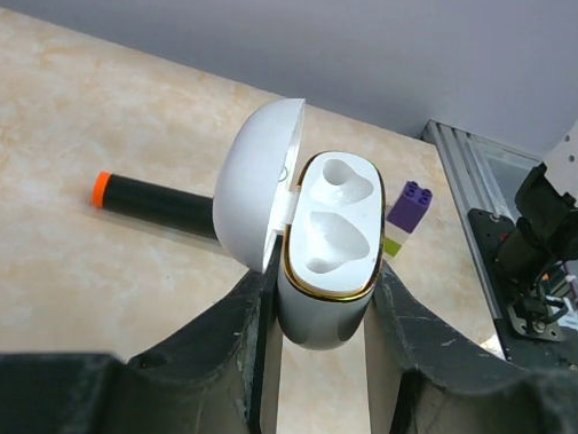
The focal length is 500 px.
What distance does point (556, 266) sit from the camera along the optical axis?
1.781 ft

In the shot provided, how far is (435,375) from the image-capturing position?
0.065 m

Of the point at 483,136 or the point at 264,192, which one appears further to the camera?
the point at 483,136

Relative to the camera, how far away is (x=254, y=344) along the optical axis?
91 mm

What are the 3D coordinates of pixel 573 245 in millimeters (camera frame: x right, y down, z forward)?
(299, 30, 497)

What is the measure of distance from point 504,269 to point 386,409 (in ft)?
1.833

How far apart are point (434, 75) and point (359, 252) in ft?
2.381

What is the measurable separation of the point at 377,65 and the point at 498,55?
18.9 centimetres

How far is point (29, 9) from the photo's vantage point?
70.5 centimetres

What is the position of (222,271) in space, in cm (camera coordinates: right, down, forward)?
(-6.0, 5.1, 46.5)

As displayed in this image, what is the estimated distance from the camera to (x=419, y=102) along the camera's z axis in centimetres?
79.7

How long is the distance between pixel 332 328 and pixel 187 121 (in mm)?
529

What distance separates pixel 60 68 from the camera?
59.7 cm

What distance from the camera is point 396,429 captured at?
2.44 inches

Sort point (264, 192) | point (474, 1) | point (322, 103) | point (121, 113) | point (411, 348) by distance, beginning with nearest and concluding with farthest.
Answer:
point (411, 348)
point (264, 192)
point (121, 113)
point (474, 1)
point (322, 103)

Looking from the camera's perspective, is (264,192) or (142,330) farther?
(142,330)

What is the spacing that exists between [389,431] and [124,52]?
68.5cm

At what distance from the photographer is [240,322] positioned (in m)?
0.094

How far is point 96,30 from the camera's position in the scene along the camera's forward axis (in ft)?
2.371

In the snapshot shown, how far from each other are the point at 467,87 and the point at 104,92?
21.33 inches

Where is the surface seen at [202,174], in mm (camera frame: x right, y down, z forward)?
(-94, -46, 547)

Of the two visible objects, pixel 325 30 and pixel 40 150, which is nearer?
pixel 40 150

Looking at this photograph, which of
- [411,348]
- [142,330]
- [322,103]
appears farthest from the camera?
[322,103]
